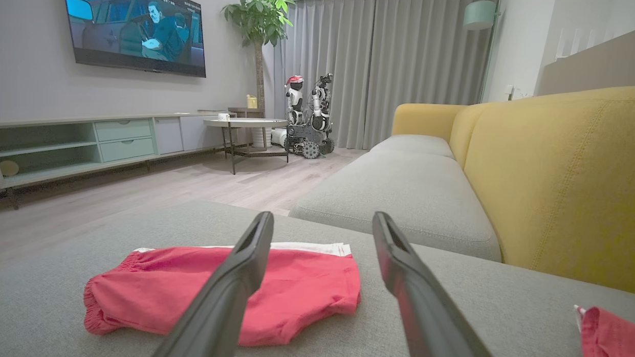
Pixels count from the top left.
Question: From the camera's point of view, is the spot at 322,106 or the spot at 143,43 farther away? Answer in a sentence.
Answer: The spot at 322,106 lies farther out.

Question: Let me check the distance from the spot at 322,106 to the spot at 225,38. Answer in a sentence.
Answer: The distance is about 1.39 meters.

Question: Could you check which is nearer to the camera, the spot at 171,42 or the spot at 225,38? Answer in a sentence.
Answer: The spot at 171,42 is closer to the camera.

Question: Depth-wise, which is further back, the spot at 289,21 or the spot at 194,177? Tell me briefly.
Answer: The spot at 289,21, by depth.

Question: What's the distance from my viewpoint to the spot at 459,84? Tell me briefly.
Answer: Roughly 3.16 meters from the viewpoint.

Question: Tell me how far it is between the spot at 289,21 and the spot at 143,43. Tell me briefly.
Answer: About 1.92 meters, straight-line.

Question: need distance the spot at 459,84 to the spot at 194,177
Tell me briefly.
Answer: Somewhere around 3.17 meters.

